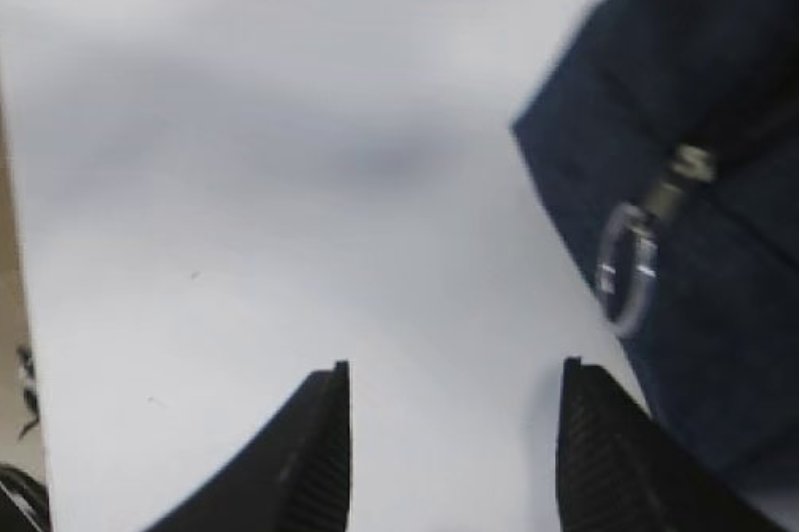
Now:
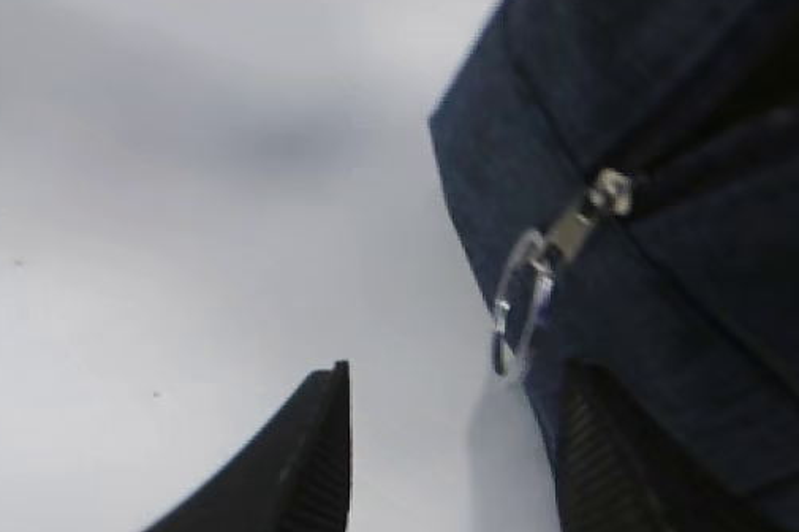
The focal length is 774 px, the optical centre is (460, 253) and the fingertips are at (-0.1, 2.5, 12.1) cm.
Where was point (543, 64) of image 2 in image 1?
[627, 70]
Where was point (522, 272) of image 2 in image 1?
[621, 238]
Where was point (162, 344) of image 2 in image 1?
[301, 331]
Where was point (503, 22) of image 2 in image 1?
[588, 41]
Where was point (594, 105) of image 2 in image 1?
[670, 96]
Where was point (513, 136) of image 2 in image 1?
[601, 130]
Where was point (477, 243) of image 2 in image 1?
[570, 221]
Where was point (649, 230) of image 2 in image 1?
[729, 191]
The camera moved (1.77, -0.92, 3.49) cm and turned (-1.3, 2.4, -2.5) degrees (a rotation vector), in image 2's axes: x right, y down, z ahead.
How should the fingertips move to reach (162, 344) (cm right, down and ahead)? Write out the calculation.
In image 1: (301, 331)
Lens distortion: small
Corrected for the turn = (301, 331) rotated by (1.3, -2.4, 2.5) degrees = (264, 306)
Parallax in x = 264 − 162 = 102 px
Pixels from centre = 264 − 460 = -196 px
Depth = (focal length × move right − pixels from centre × move ahead) / parallax = (774 × 1.77 − (-196) × 3.49) / 102 = (1369.98 − (-684.04)) / 102 = 2054.02 / 102 = 20.1 cm
Right of the camera = (x − centre x) × depth / focal length = (162 − 460) × 20.1 / 774 = -7.7 cm
Down from the camera = (y − centre y) × depth / focal length = (344 − 253) × 20.1 / 774 = 2.4 cm
Offset = (right, down, depth) − fingertips = (-7.7, 2.4, 20.1) − (-0.1, 2.5, 12.1) = (-7.6, -0.1, 8.0) cm
Is that point where the fingertips would close? no
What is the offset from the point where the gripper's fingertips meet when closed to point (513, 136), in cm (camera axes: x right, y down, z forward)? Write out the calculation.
In image 1: (601, 130)
Lens distortion: small
Corrected for the turn = (601, 130) rotated by (1.3, -2.4, 2.5) degrees = (574, 118)
Parallax in x = 574 − 513 = 61 px
Pixels from centre = 574 − 460 = 114 px
Depth = (focal length × move right − pixels from centre × move ahead) / parallax = (774 × 1.77 − 114 × 3.49) / 61 = (1369.98 − 397.86) / 61 = 972.12 / 61 = 15.9 cm
Right of the camera = (x − centre x) × depth / focal length = (513 − 460) × 15.9 / 774 = 1.1 cm
Down from the camera = (y − centre y) × depth / focal length = (136 − 253) × 15.9 / 774 = -2.4 cm
Offset = (right, down, depth) − fingertips = (1.1, -2.4, 15.9) − (-0.1, 2.5, 12.1) = (1.2, -4.9, 3.8) cm
Is that point where the fingertips would close? no
